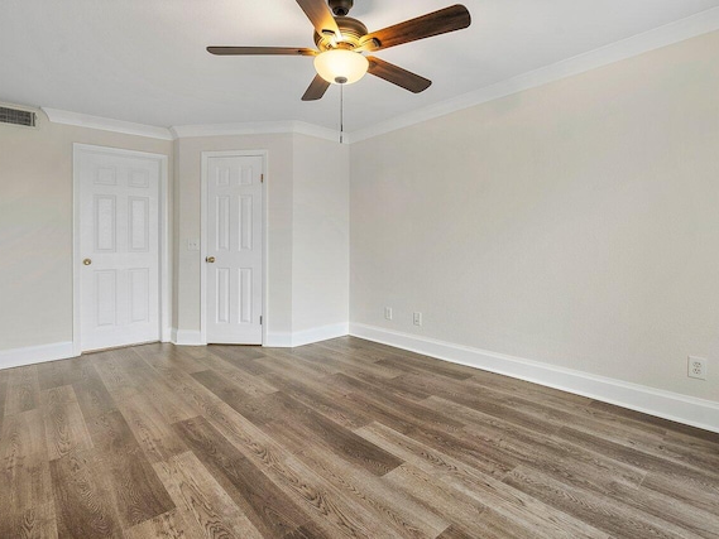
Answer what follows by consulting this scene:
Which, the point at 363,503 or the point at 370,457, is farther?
the point at 370,457

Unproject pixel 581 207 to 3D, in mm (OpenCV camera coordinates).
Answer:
(1639, -456, 2793)

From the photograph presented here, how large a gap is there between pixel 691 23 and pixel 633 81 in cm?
38

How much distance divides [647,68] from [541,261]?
4.71ft

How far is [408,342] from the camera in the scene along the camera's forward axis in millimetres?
4059

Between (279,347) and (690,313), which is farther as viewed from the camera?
(279,347)

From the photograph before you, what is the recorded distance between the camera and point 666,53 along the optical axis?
2.40 m

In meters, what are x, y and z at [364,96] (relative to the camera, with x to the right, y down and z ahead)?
(0.05, -1.56, 3.45)

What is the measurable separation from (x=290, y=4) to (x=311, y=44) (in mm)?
452

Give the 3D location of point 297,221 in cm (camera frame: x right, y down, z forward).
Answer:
(-69, -53, 427)

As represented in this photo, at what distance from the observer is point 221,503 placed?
1.66 m

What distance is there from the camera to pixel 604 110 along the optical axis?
2.66 meters

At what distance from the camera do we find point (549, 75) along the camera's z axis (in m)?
2.90

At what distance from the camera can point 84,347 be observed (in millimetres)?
4002

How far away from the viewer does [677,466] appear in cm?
192

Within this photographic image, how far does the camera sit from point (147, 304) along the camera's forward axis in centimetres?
440

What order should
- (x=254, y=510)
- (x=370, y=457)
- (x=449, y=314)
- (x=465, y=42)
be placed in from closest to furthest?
(x=254, y=510), (x=370, y=457), (x=465, y=42), (x=449, y=314)

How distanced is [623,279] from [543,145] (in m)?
1.16

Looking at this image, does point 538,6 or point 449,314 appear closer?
point 538,6

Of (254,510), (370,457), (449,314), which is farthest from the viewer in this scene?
(449,314)

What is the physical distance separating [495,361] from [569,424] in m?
0.99

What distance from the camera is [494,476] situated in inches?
72.5

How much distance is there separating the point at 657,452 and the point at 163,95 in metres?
4.41
